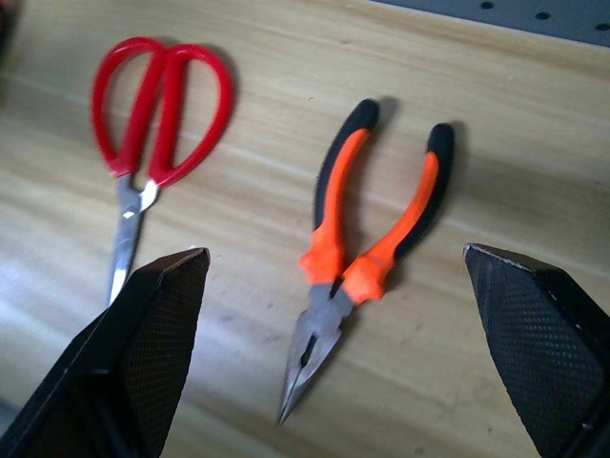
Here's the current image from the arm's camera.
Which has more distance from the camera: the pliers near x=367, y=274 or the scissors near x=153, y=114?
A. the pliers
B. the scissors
B. the scissors
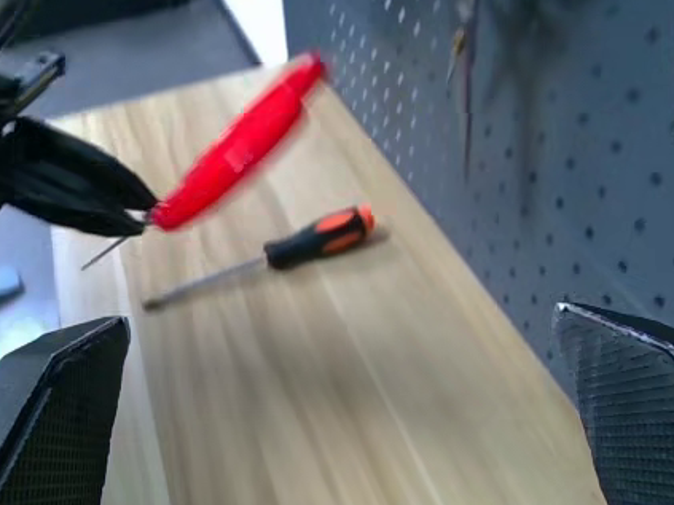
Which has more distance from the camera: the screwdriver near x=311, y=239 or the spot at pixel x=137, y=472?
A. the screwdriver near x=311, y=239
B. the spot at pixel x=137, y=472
A. the screwdriver near x=311, y=239
